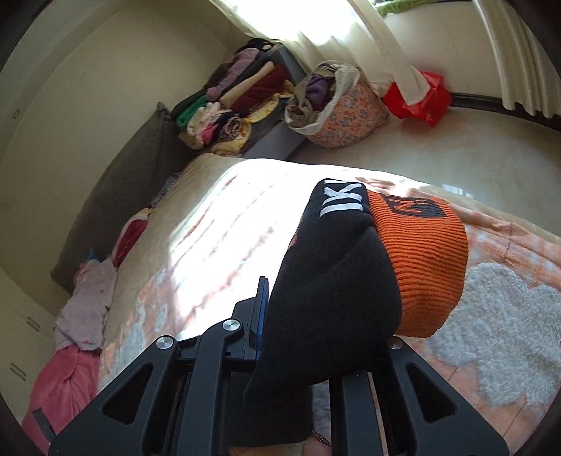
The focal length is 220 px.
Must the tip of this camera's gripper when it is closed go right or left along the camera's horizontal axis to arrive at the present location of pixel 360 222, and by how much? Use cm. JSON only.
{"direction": "right", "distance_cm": 3.0}

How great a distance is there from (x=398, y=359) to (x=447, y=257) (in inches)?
1.72

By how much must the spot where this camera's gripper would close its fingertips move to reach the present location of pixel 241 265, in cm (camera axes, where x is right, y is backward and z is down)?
(-5.4, -17.3, 1.3)

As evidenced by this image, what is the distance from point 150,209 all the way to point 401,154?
68.62 inches

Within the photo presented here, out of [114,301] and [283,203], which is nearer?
[283,203]

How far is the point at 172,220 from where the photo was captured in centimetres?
79.6

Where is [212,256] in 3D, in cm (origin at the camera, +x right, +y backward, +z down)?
(-12.0, -37.8, 4.8)

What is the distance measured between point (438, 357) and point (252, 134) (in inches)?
57.76

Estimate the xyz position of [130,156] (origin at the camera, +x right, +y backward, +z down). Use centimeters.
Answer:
(-132.5, -150.8, -66.1)

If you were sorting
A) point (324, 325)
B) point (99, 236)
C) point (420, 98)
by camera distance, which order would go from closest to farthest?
point (324, 325) → point (420, 98) → point (99, 236)

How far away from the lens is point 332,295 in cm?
6.5

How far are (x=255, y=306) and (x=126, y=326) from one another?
653mm

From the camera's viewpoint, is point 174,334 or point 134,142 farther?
point 134,142

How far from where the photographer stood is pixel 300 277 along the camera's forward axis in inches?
2.89

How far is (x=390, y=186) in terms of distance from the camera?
0.686 ft

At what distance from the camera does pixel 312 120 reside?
110.5 cm

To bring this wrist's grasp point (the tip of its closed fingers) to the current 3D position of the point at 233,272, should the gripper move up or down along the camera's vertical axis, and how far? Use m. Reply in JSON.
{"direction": "down", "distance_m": 0.024}

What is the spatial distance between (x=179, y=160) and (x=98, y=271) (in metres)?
1.159

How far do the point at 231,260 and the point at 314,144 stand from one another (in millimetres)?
1307

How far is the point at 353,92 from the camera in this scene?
0.938m

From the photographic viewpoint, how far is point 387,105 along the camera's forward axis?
3.186 ft

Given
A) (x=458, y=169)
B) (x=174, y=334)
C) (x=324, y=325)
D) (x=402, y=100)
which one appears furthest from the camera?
(x=402, y=100)

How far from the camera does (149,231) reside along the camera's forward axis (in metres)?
1.038

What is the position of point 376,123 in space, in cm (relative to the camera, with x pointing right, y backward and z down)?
(57.6, -106.4, -62.8)

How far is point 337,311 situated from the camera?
6.2 cm

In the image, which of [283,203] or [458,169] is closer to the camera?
[283,203]

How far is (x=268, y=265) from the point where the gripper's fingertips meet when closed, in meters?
0.135
